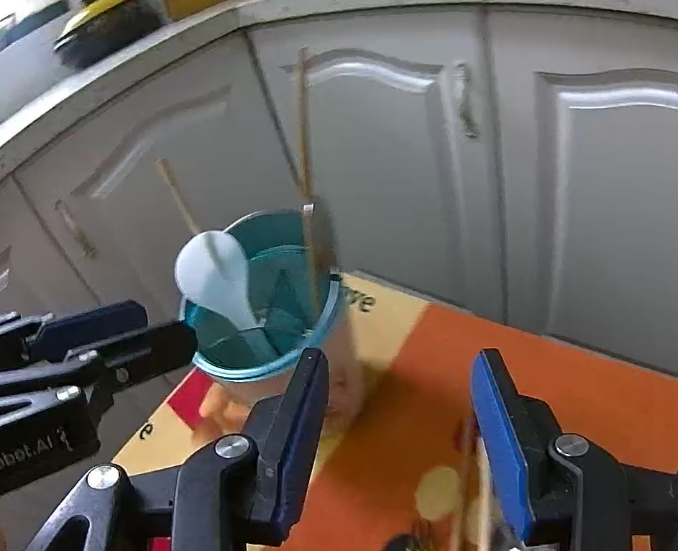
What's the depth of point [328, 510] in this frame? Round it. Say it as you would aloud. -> twenty-nine centimetres
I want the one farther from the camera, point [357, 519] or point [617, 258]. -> point [617, 258]
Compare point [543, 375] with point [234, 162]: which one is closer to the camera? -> point [543, 375]
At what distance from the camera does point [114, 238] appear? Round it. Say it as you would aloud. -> sixty-six centimetres
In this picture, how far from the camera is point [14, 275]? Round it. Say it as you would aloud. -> fifty-three centimetres
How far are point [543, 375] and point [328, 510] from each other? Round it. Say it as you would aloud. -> twenty centimetres
